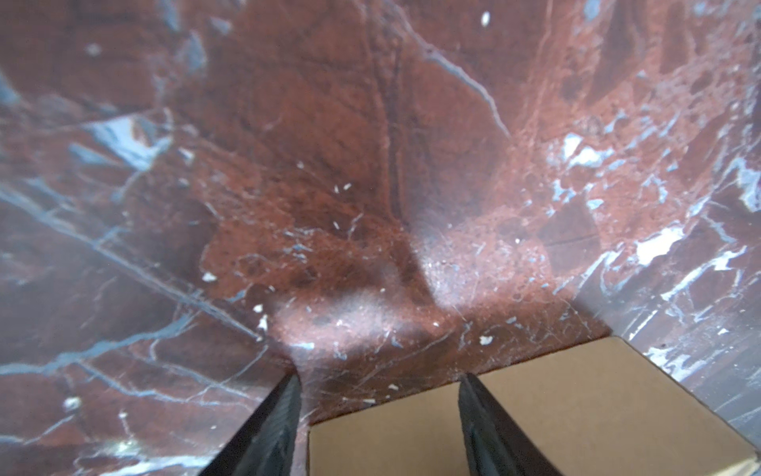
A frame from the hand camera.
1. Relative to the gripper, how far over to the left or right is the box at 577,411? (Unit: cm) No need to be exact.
8cm to the right.
